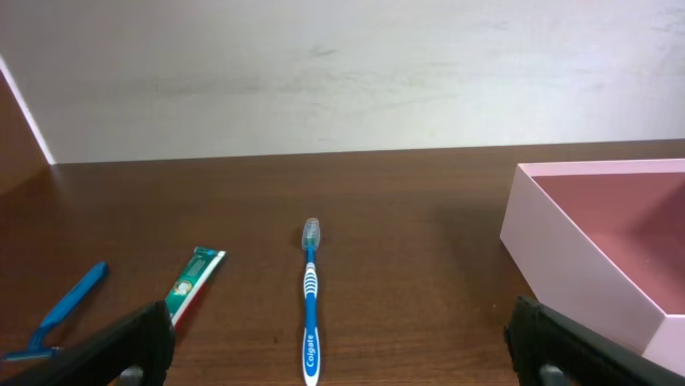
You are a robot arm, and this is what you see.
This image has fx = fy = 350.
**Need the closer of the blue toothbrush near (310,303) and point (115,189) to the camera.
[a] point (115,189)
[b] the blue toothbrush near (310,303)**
[b]

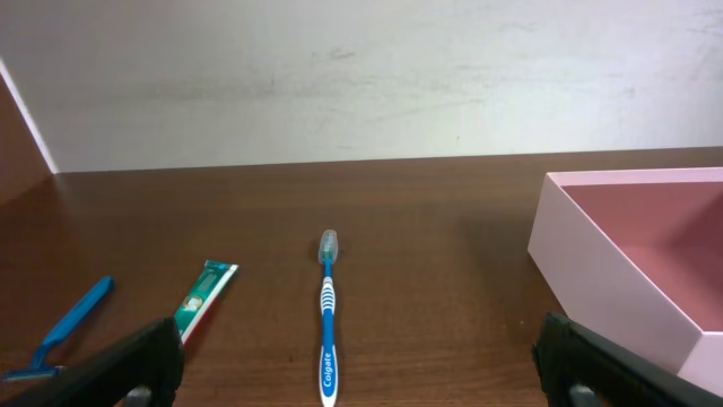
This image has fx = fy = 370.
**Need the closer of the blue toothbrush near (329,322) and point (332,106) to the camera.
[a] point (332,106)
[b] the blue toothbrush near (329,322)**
[b]

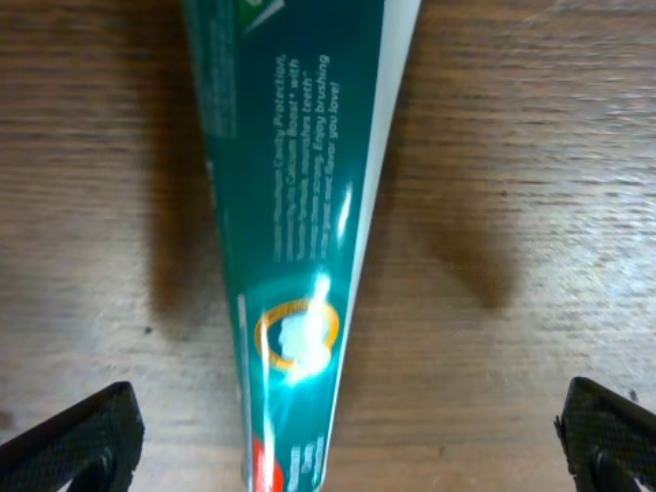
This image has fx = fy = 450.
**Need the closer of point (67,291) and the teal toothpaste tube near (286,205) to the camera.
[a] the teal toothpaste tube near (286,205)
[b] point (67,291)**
[a]

